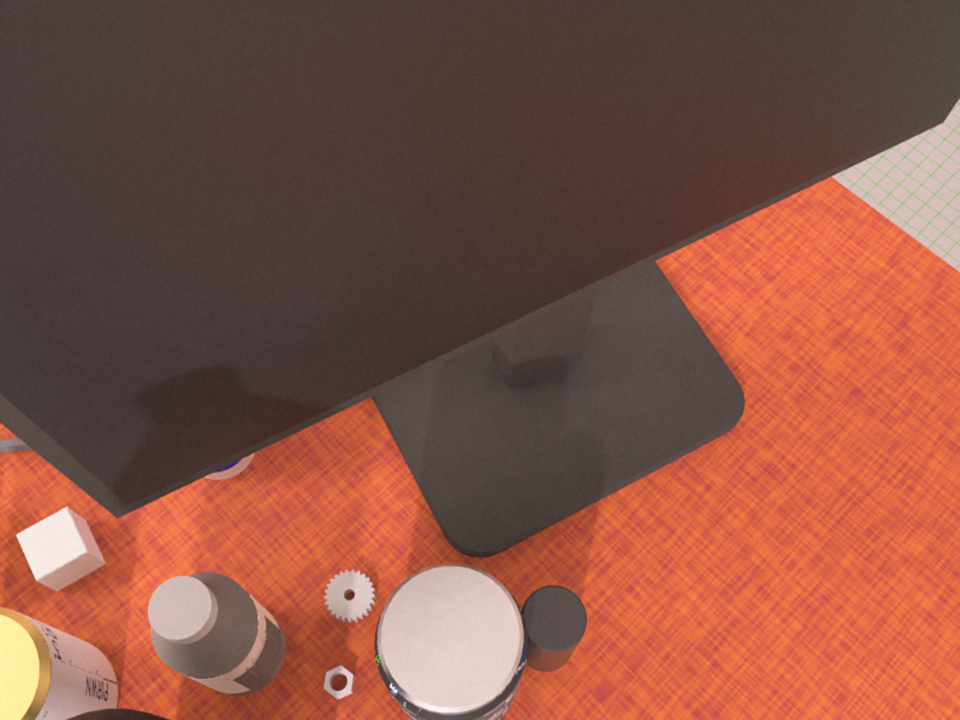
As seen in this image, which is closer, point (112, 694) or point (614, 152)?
point (614, 152)

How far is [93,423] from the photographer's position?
1.361 ft

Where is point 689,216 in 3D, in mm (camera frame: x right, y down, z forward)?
(112, -77, 537)

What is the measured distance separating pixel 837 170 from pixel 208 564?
0.449 metres

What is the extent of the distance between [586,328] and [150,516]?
0.301m

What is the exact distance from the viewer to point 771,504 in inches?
25.19

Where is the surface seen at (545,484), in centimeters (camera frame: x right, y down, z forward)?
(4.1, 7.9, 63.5)

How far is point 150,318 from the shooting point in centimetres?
37.1

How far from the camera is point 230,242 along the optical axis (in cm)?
35.6

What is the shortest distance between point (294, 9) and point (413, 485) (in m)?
0.407

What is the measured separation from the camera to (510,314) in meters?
0.531

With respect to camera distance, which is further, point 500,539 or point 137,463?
point 500,539

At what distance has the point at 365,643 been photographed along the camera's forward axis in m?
0.604

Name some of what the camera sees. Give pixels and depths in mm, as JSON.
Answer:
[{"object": "nut", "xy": [332, 675], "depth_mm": 589}, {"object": "monitor", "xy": [411, 225], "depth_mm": 406}]

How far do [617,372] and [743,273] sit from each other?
12.5 centimetres

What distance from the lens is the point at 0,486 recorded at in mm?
644

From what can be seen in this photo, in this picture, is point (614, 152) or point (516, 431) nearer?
point (614, 152)

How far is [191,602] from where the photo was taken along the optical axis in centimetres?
47.6
